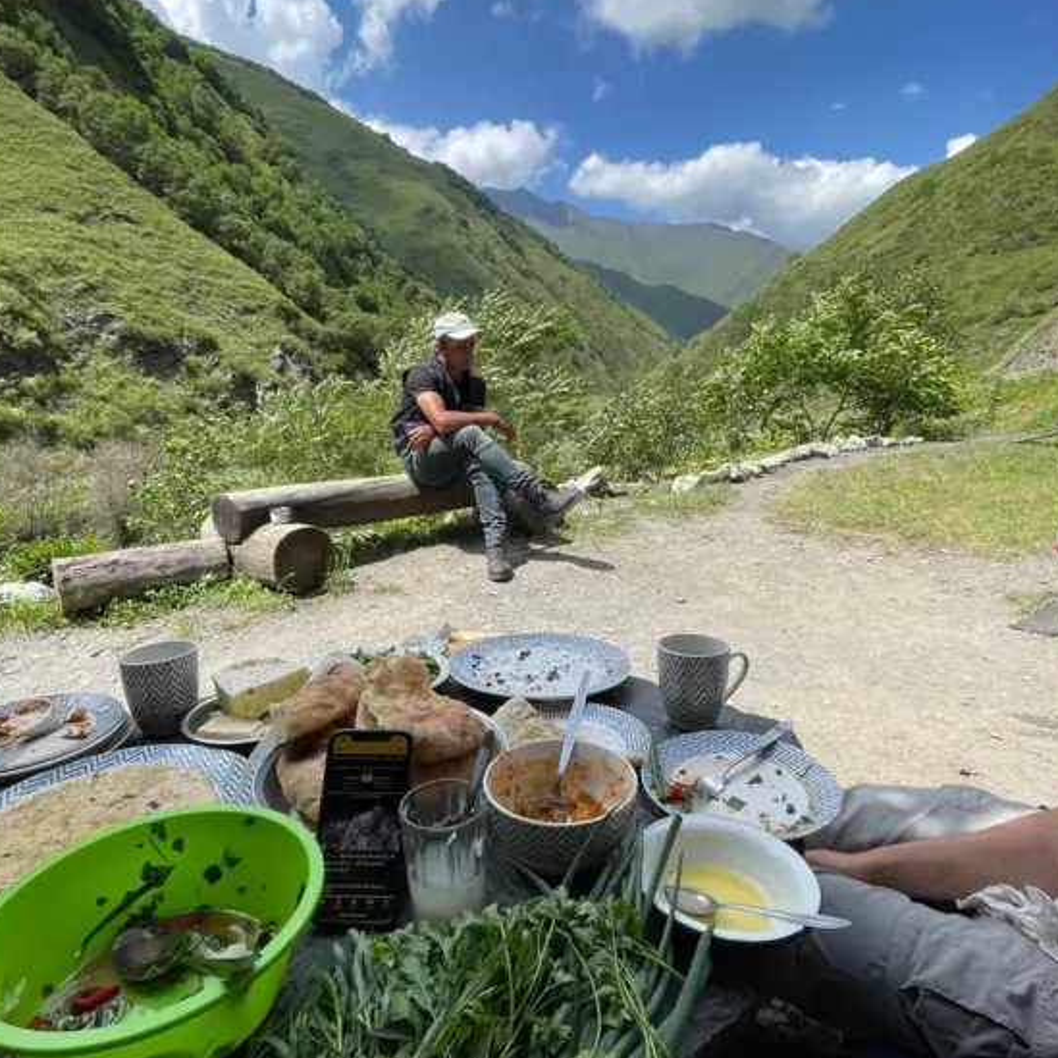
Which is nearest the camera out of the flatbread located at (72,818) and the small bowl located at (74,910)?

small bowl

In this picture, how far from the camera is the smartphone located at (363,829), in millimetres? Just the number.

672

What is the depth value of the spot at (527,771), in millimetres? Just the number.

750

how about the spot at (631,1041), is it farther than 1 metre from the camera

No.

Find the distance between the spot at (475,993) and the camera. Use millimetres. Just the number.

515

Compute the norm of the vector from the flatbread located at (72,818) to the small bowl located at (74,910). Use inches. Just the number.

5.8

